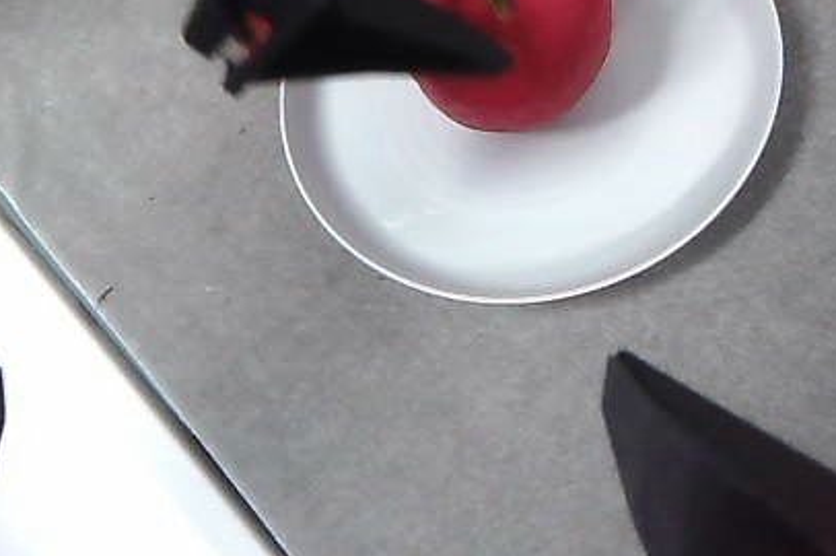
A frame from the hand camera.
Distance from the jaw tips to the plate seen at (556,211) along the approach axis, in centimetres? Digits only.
20.8

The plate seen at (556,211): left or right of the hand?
right

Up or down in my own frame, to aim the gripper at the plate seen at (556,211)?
down

